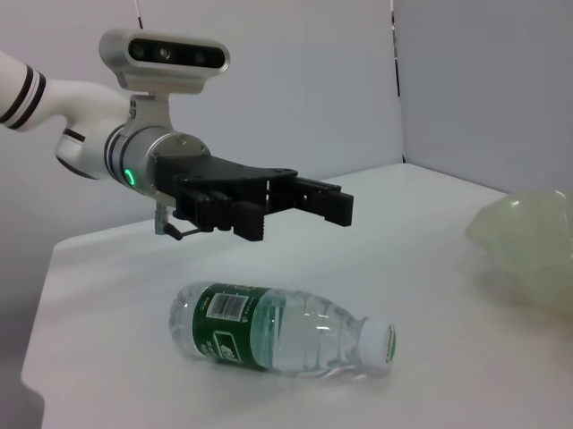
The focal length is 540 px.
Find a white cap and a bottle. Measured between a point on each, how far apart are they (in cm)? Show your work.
White cap: pixel (377, 343), depth ~ 36.8 cm
Bottle: pixel (293, 332), depth ~ 39.6 cm
Gap across the image ~ 5.7 cm
Depth gap = 39.6 - 36.8 = 2.8 cm
Straight-line distance = sqrt(gap across the image**2 + depth gap**2) = sqrt(5.7**2 + 2.8**2) = 6.4 cm
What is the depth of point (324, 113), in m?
0.917
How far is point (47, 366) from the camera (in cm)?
48.0
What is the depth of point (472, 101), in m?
0.759
